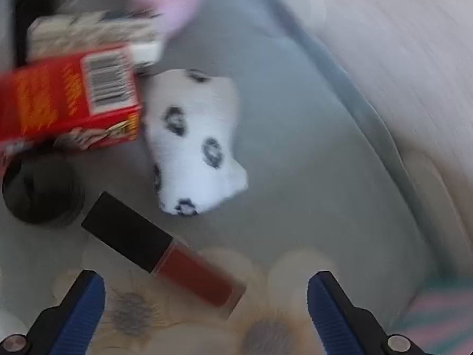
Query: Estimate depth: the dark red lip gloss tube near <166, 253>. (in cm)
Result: Around 17.3 centimetres
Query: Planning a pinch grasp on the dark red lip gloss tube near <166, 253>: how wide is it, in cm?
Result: Around 2.2 centimetres
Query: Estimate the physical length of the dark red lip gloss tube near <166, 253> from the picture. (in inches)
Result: Around 3.8 inches
